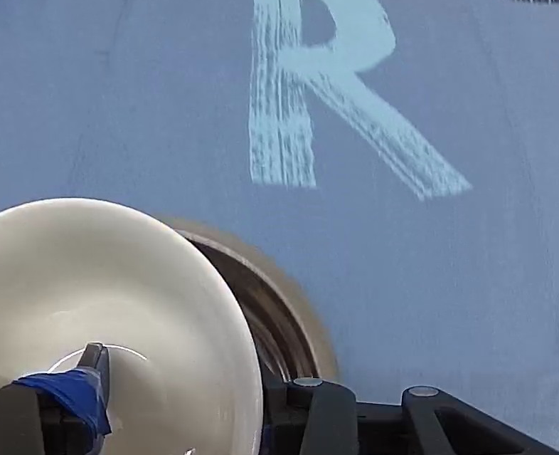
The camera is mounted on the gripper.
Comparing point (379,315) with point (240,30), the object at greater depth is point (240,30).
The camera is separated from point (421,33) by 34.2 cm.
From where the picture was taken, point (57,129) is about 28.8 cm away.
